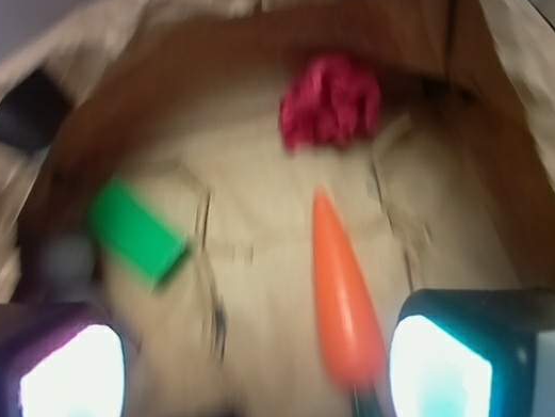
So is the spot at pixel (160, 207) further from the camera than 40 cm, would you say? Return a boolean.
false
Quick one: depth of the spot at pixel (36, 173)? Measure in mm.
134 mm
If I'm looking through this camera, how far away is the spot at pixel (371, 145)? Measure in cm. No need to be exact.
22 cm
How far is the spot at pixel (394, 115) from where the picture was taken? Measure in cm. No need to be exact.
22 cm
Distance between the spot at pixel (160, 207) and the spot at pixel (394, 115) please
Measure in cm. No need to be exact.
15 cm
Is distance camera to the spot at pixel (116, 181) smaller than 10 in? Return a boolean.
true
